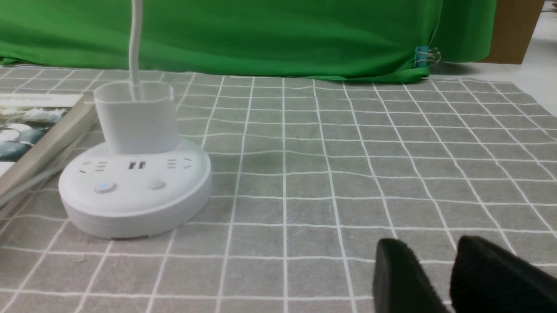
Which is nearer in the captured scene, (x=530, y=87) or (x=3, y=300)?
(x=3, y=300)

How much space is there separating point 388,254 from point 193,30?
23.19 inches

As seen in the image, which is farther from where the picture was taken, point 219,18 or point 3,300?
point 219,18

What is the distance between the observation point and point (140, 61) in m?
0.631

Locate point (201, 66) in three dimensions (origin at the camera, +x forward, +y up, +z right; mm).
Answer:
(638, 157, -137)

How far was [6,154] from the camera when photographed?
0.363 meters

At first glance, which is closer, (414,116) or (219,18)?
(414,116)

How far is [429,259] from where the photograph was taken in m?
0.321

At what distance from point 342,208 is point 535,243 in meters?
0.167

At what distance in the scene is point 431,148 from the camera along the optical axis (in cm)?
46.9

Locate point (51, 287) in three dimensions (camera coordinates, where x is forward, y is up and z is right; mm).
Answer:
(287, -90, -170)

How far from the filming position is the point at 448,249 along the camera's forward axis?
331mm

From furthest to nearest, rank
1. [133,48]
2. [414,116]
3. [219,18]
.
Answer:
[219,18] → [414,116] → [133,48]

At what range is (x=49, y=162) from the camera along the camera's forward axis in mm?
397

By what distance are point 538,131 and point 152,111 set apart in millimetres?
474

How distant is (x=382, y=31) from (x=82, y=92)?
1.475ft

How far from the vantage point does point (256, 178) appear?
40.6 cm

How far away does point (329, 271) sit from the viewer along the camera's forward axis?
0.307m

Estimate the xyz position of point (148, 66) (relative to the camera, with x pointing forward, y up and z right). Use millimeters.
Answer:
(635, 156, -221)

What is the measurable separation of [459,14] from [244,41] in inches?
13.01

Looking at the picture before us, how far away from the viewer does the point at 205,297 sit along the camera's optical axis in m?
0.284

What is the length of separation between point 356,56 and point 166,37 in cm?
30.0

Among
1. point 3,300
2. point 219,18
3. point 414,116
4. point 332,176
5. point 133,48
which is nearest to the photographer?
point 3,300
